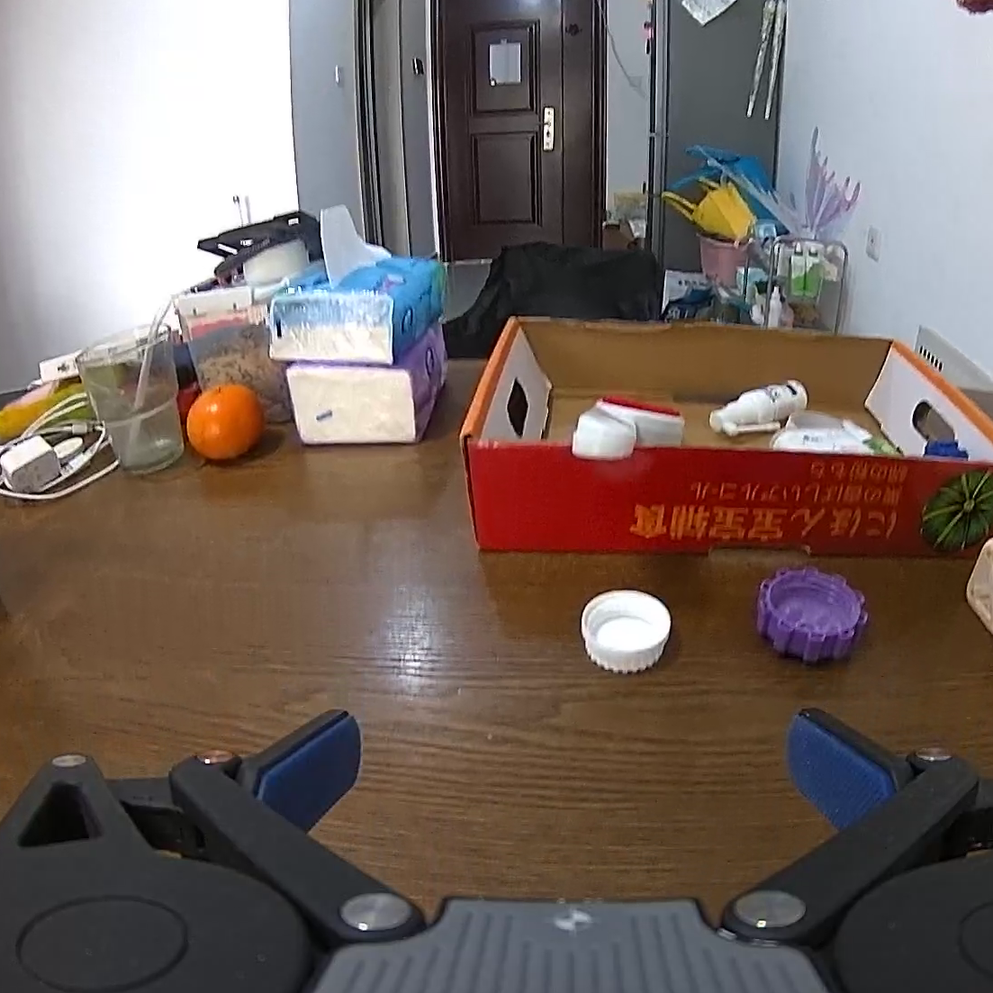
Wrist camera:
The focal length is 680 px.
> If the purple toothed cap seen at (811, 614) shifted slightly right in the frame, would the horizontal distance between the purple toothed cap seen at (811, 614) and the white cap seen at (626, 626) shrink?
no
> Which sits closer to the frame's left border: the white cap seen at (626, 626) or the purple toothed cap seen at (811, 614)?
the white cap
